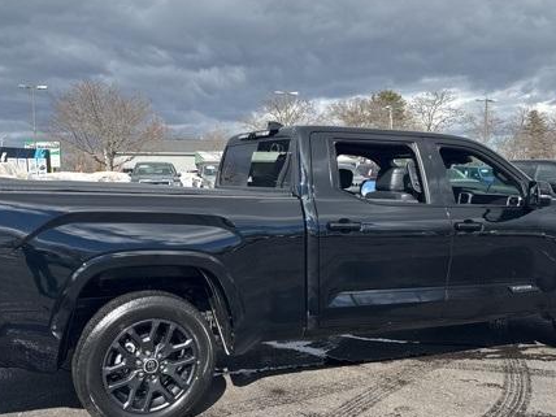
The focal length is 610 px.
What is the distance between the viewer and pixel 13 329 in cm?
343

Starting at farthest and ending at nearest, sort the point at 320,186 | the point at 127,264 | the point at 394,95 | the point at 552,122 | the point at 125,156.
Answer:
the point at 394,95, the point at 125,156, the point at 552,122, the point at 320,186, the point at 127,264

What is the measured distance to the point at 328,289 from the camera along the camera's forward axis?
4.15 meters

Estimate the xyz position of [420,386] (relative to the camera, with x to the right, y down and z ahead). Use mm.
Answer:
(1075, 1345, 4607)

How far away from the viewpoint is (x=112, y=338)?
3618 millimetres

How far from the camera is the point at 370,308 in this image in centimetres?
429

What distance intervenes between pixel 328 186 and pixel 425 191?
86cm

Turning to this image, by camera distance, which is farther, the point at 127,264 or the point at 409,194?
the point at 409,194

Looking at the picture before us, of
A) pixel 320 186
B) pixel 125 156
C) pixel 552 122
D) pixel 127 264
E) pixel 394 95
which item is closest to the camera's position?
pixel 127 264

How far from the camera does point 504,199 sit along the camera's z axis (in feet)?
16.8

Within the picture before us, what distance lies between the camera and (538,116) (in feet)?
157

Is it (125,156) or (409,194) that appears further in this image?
(125,156)

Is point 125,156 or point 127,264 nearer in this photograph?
point 127,264

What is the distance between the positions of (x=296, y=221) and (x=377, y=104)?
5004 centimetres

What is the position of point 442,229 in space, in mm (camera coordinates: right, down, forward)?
(1218, 154, 4529)

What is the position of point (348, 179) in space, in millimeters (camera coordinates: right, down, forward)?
(551, -222, 4754)

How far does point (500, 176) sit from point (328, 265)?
1941mm

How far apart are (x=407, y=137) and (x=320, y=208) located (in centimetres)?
111

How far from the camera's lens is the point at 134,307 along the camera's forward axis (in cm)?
367

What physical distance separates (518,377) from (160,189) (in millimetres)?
3171

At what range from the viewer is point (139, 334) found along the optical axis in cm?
376

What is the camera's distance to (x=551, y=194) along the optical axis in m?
5.38

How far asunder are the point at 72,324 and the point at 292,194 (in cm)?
165
